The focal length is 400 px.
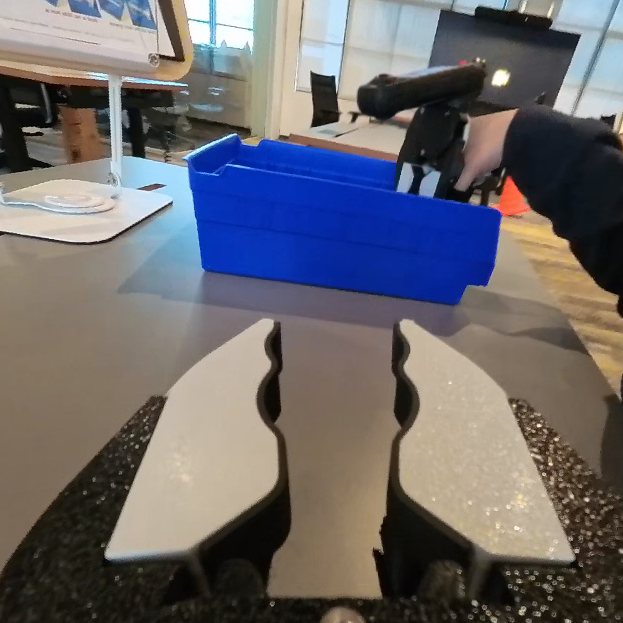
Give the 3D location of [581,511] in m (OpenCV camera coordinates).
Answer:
(0.046, 0.034, 0.062)

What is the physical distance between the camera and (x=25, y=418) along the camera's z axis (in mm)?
220

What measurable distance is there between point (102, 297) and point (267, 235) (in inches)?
5.90

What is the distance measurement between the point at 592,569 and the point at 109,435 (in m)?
0.222

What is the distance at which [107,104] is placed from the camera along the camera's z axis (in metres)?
2.409

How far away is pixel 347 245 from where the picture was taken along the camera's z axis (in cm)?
38.9

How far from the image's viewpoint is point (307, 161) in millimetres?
547

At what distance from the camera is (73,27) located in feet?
1.505

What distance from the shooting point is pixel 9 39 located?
0.411m

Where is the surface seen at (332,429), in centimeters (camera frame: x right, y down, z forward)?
(1.3, 7.3, 23.7)

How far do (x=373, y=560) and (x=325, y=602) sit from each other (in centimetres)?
13.9

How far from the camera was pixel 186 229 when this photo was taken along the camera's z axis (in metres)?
0.522

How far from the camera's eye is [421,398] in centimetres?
9.0

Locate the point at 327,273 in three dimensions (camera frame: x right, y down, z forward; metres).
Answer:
(0.017, -0.035, 0.409)

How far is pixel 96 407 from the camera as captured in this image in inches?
9.18
